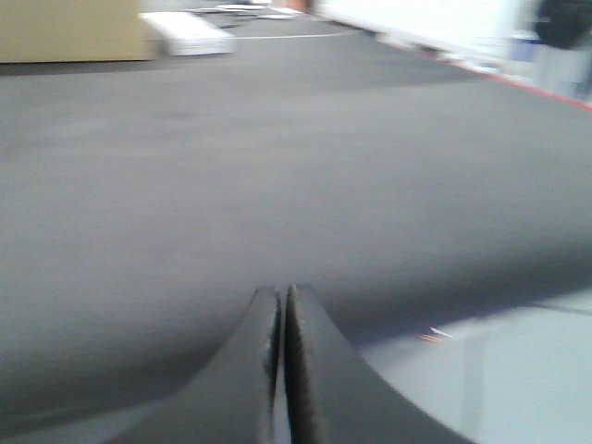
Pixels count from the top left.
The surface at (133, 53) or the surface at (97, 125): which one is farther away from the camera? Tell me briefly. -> The surface at (133, 53) is more distant.
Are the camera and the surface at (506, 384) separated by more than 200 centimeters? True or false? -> False.
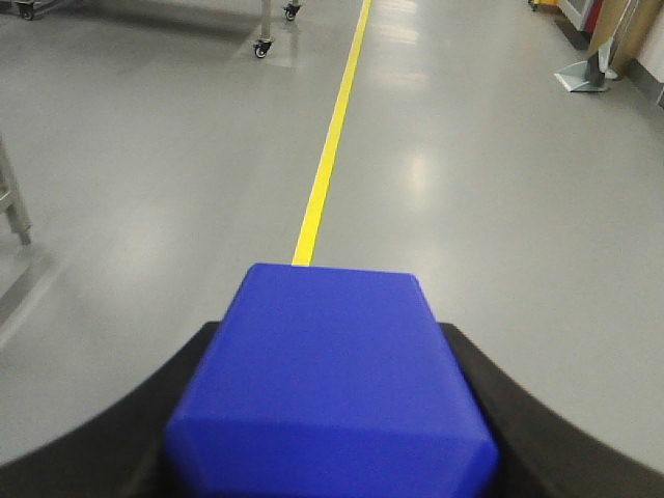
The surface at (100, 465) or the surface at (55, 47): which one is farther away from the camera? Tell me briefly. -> The surface at (55, 47) is more distant.
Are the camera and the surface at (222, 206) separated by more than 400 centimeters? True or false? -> False.
